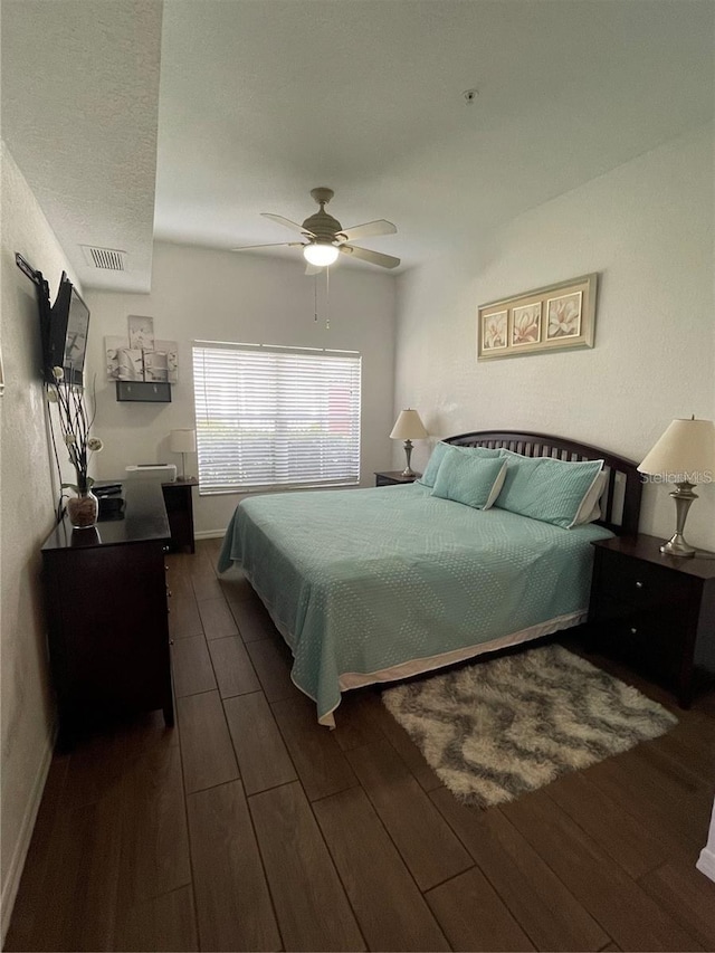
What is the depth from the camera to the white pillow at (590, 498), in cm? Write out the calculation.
Edge pixels: (601, 470), (577, 526)
Physical span parallel to the image plane ≈ 39.4 cm
Span in the image = √((601 - 577)² + (526 - 470)²) = 61 px
Focal length ≈ 440 px
Depth = focal length × physical span / span in the image = 440 × 39.4 / 61 = 284.2 cm
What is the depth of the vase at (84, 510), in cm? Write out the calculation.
Edge pixels: (83, 493), (83, 529)
Physical span parallel to the image plane ≈ 16.4 cm
Span in the image = 529 - 493 = 36 px
Depth = focal length × physical span / span in the image = 440 × 16.4 / 36 = 200.4 cm
